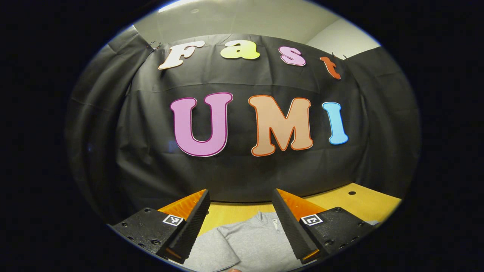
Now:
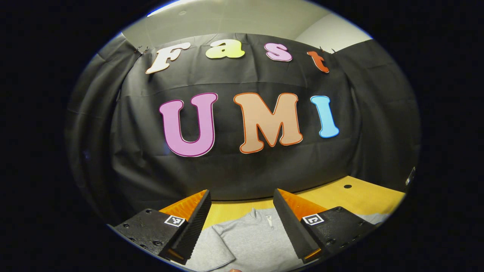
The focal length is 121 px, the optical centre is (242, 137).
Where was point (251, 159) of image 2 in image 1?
[261, 161]
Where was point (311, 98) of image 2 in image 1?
[323, 104]
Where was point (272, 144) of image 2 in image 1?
[283, 148]
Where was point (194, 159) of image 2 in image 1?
[204, 159]
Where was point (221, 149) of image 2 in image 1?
[231, 150]
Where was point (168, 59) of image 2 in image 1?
[182, 56]
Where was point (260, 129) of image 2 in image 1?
[272, 133]
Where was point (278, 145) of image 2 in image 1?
[289, 149]
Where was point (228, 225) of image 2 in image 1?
[234, 227]
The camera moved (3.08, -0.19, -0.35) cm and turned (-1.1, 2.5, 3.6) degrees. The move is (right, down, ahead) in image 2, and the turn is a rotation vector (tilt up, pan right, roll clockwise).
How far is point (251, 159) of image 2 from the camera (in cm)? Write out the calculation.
Same point in image 1: (261, 161)
Lens distortion: small
Corrected for the turn = (261, 161) rotated by (1.1, -2.5, -3.6) degrees = (257, 157)
Shift in x = 257 − 251 = 6 px, too small to triangulate
Estimated depth ≈ 53.8 cm
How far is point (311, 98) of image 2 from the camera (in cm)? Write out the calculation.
Same point in image 1: (323, 104)
Lens distortion: too large to triangulate
Estimated depth ≈ 55.9 cm
